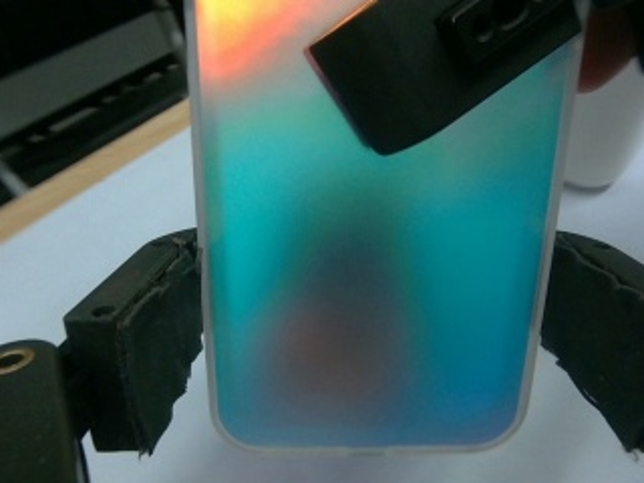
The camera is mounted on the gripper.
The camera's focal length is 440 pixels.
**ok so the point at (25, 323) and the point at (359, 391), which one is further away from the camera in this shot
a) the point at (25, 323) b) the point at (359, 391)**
a

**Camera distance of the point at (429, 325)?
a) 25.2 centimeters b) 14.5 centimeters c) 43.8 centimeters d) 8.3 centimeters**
d

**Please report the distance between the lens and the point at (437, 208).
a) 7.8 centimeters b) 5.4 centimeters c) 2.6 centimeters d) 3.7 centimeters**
a

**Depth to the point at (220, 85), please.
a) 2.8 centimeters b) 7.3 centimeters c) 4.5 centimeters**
b

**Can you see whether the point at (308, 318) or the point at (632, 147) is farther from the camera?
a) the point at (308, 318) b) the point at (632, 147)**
b

